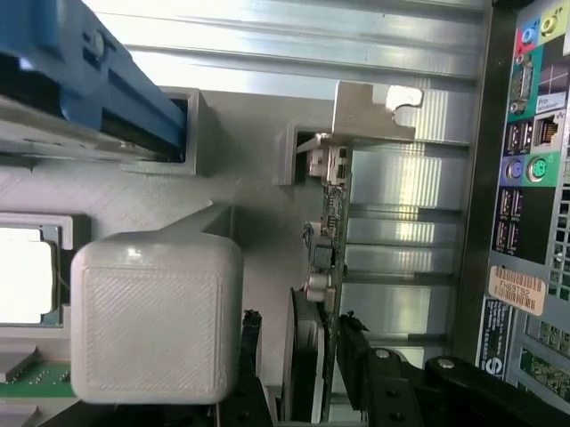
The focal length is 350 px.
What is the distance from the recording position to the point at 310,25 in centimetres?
19.8

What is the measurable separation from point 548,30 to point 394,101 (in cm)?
15.3

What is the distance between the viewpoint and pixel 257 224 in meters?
0.199

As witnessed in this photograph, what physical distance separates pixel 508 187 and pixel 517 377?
110mm

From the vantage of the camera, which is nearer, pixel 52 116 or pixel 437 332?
pixel 52 116

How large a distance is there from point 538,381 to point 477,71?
0.574 ft

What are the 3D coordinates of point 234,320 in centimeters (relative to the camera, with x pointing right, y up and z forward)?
(-0.9, -1.8, 6.1)

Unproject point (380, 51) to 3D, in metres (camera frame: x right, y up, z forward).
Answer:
(0.056, 0.097, 0.202)

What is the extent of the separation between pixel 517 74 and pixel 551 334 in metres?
0.138

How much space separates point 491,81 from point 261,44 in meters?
0.129

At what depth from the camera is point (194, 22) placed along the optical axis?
193 mm

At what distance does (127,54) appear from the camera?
3.39 inches

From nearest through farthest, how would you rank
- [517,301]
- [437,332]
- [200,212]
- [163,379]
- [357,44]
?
[163,379] < [200,212] < [517,301] < [357,44] < [437,332]

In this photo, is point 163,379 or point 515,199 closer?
point 163,379

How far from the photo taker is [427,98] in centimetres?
20.6

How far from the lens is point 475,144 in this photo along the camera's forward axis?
0.643 feet

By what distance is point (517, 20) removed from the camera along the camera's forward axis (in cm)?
18.7

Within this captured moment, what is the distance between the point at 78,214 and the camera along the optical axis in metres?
0.185

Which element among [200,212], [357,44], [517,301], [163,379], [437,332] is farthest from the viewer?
[437,332]

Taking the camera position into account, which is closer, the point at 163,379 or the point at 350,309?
the point at 163,379

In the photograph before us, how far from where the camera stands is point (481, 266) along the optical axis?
202 millimetres

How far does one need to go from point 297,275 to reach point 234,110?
0.099m

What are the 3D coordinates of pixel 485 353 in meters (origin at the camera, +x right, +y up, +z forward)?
(0.120, -0.081, 0.207)
